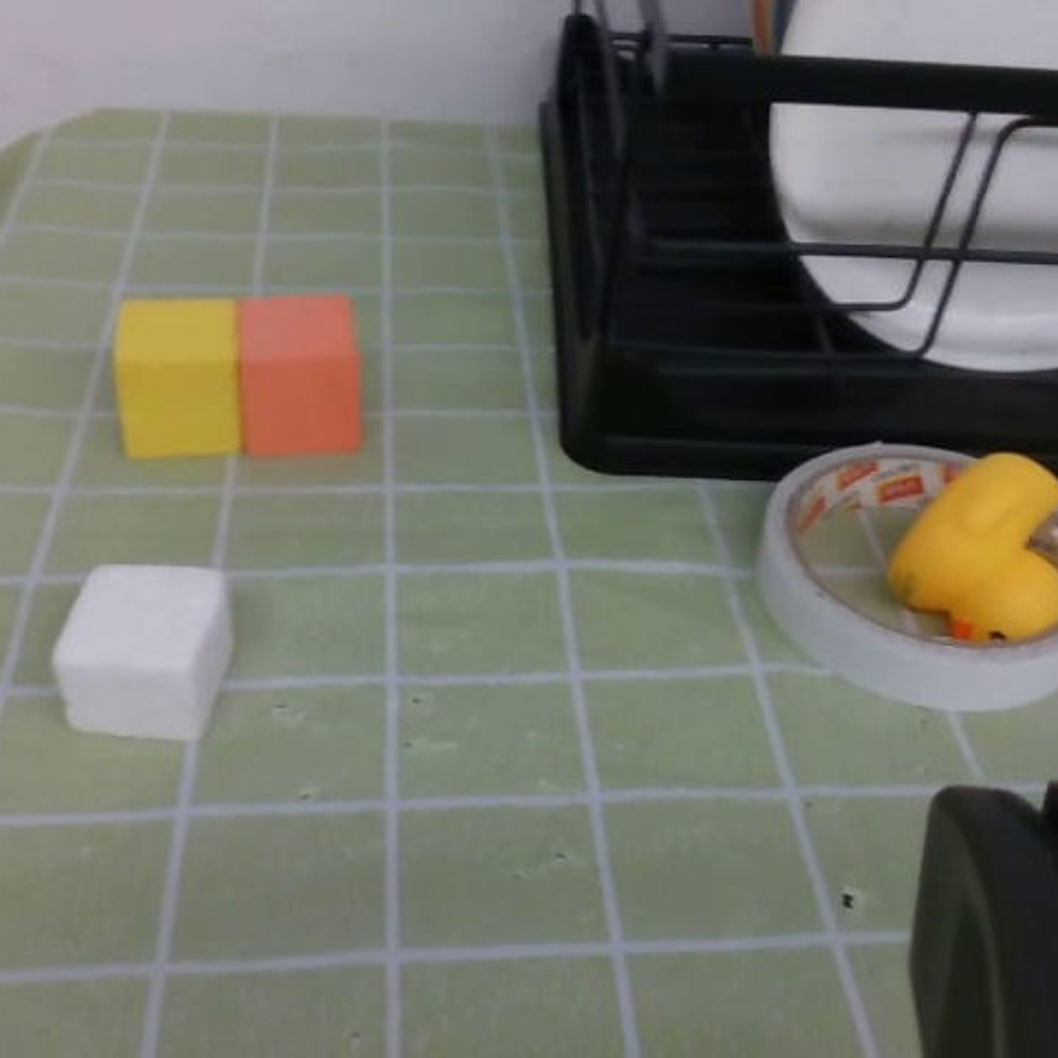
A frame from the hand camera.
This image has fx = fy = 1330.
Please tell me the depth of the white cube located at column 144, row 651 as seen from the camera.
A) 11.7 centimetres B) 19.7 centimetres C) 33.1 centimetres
C)

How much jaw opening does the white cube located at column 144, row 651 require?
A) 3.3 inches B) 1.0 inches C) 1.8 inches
C)

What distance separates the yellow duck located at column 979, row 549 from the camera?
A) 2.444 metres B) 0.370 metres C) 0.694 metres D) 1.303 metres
B)

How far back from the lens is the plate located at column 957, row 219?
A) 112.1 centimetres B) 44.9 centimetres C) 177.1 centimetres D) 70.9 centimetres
B)

